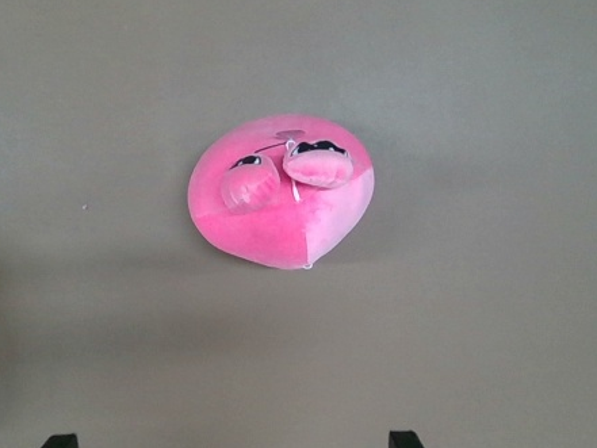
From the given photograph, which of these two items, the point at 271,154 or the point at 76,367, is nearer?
the point at 271,154

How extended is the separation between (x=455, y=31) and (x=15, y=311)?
0.605m

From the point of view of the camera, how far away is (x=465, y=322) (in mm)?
631

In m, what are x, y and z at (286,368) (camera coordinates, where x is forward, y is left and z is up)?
(0.630, 0.015, -0.176)

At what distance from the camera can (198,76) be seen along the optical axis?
589 millimetres

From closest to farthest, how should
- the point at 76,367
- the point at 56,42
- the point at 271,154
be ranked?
the point at 271,154
the point at 56,42
the point at 76,367

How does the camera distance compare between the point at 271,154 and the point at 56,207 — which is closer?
the point at 271,154

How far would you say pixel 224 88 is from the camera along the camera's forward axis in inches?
23.31

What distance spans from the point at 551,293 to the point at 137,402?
0.517 metres

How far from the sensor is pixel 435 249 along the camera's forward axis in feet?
2.033

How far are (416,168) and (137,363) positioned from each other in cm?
40.5

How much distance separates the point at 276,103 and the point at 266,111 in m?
0.015

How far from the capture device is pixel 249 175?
1.354 ft

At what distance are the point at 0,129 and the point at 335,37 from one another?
0.394 m

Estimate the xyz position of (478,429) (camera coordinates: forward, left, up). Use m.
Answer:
(0.646, -0.222, -0.255)

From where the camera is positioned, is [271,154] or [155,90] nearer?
[271,154]

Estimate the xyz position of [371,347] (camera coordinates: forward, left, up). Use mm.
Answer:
(630, -87, -149)

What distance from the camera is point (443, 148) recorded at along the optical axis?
608 mm

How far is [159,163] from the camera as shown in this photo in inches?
23.55

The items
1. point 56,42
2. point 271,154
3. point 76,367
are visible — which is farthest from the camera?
point 76,367

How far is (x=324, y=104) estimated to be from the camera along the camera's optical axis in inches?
23.53

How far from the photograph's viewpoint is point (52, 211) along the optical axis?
0.600 meters

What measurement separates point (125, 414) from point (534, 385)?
50.4 cm
